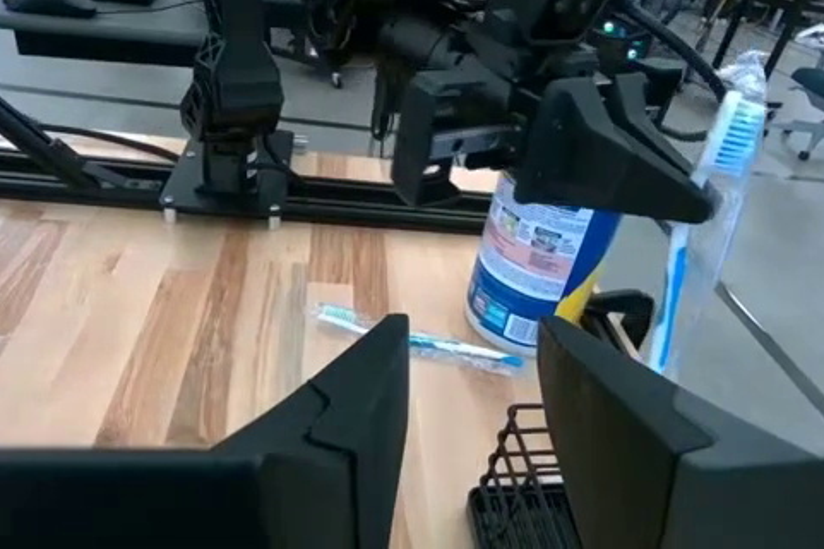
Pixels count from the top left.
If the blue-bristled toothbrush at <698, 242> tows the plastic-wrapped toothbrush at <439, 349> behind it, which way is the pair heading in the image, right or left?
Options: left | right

right

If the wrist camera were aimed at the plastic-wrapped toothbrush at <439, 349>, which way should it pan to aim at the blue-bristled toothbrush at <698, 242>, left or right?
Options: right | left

right

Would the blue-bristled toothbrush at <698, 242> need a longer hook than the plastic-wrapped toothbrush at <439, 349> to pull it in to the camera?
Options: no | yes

no

